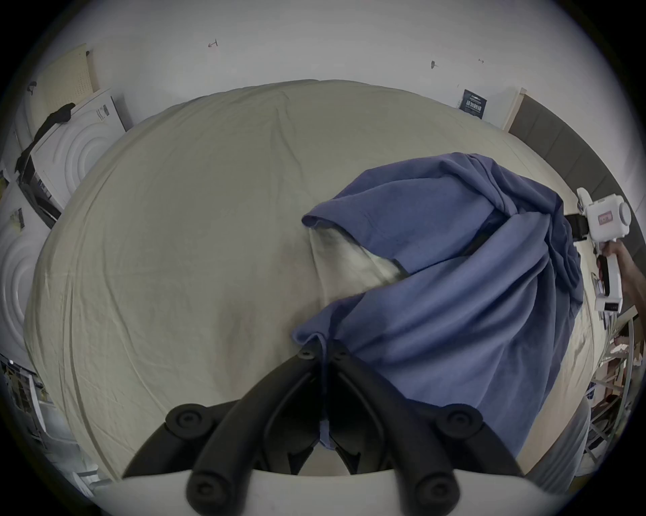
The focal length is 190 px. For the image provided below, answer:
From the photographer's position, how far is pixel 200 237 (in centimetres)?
14.9

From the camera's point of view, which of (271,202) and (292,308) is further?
(271,202)

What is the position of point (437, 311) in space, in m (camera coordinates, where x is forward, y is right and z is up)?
(0.122, 0.085, -0.040)

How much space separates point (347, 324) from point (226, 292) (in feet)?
0.291

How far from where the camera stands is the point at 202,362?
0.333 feet

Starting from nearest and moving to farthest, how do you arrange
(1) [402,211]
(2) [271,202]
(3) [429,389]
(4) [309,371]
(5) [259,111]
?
(4) [309,371] → (3) [429,389] → (1) [402,211] → (2) [271,202] → (5) [259,111]

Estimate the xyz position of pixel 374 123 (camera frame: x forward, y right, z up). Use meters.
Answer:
(0.274, 0.090, 0.238)

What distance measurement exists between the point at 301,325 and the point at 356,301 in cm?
4.0

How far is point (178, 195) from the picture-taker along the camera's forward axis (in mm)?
177

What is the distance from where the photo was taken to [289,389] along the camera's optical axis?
6.3 cm

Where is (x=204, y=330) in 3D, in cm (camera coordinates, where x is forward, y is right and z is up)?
(11.3, -8.4, -5.1)

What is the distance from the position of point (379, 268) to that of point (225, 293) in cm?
11.6

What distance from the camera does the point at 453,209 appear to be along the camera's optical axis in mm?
144

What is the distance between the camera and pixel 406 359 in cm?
11.4

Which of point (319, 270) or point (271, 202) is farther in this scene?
point (271, 202)

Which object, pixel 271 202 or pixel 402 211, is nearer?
pixel 402 211

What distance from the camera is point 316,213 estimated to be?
14.8cm

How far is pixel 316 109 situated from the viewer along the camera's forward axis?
30.3cm

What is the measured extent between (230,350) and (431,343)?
141 millimetres

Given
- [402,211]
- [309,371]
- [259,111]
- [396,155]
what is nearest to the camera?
[309,371]

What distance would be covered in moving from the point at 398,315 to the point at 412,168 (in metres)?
0.131

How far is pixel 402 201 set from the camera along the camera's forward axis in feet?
0.480

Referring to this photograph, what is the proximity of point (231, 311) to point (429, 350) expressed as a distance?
145mm
